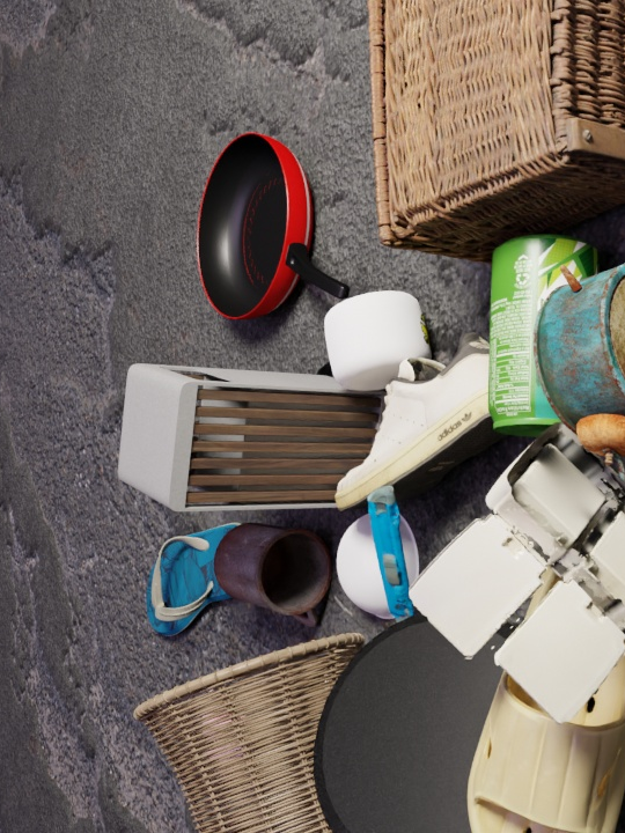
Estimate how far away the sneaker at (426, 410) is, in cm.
94.6
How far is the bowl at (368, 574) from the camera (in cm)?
103.7
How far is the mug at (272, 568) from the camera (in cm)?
114.2
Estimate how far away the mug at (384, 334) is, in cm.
99.9
